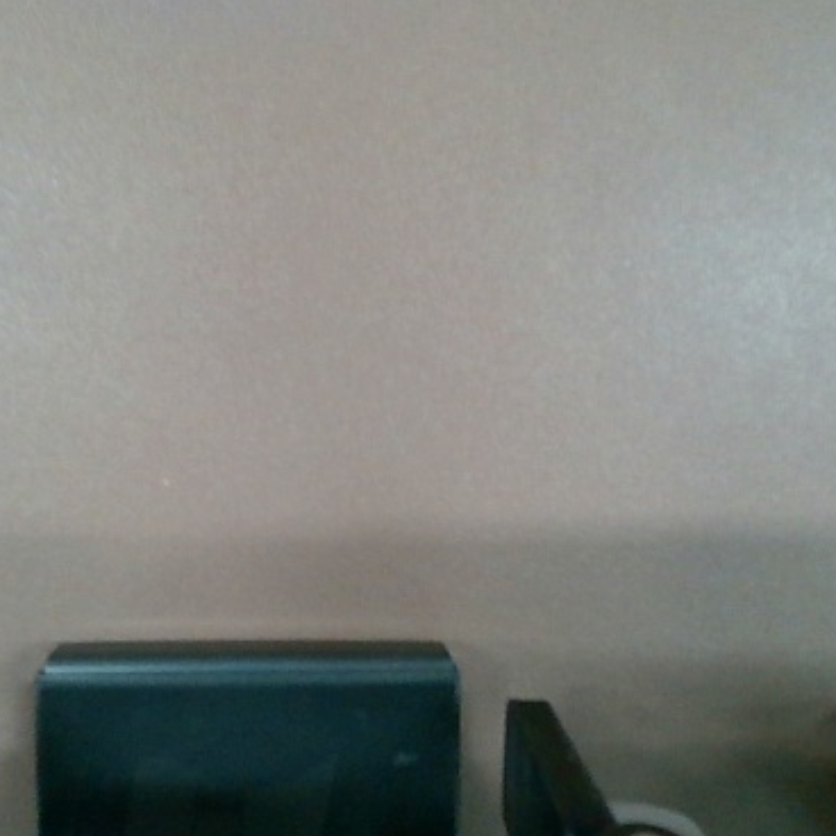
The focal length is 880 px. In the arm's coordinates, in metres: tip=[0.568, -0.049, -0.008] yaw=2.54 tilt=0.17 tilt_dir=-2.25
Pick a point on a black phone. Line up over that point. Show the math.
Black phone: pixel (246, 784)
Where the gripper would land: (254, 721)
Gap right in the image: about 0.000 m
Gap up in the image: about -0.006 m
Image right, in the arm's axes = (cos(yaw), sin(yaw)) = (cos(2.54), sin(2.54)) = (-0.824, 0.566)
Image up, in the arm's axes = (-sin(yaw), cos(yaw)) = (-0.566, -0.824)
Move = gap right * image right + gap up * image up = 0.000 * (-0.824, 0.566) + (-0.006) * (-0.566, -0.824) = (0.003, 0.005) m
New position = tip + move = (0.568, -0.049) + (0.003, 0.005) = (0.571, -0.044) m
Length of the move = sqrt(0.003^2 + 0.005^2) = 0.006 m
Lined up to begin with (within 0.02 m)? 0.006 < 0.02, so yes
